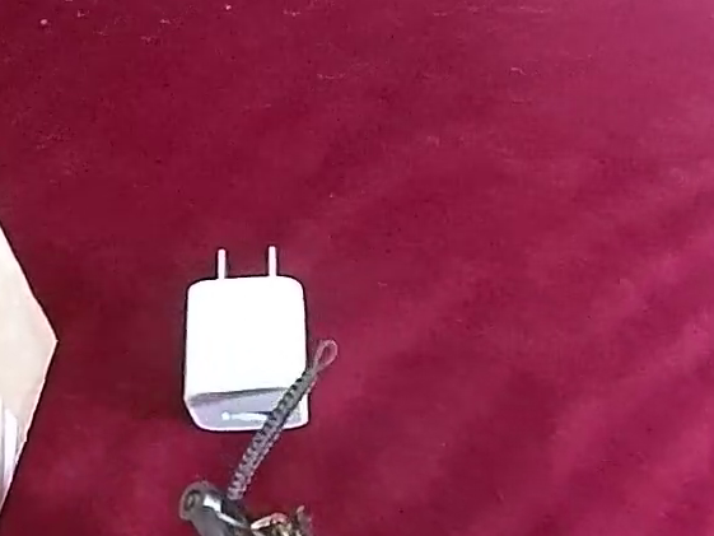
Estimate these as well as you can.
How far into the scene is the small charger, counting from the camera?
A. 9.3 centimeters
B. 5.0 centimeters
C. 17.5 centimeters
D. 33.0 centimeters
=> C.
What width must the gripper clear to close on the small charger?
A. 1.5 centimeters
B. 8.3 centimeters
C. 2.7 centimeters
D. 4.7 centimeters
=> C.
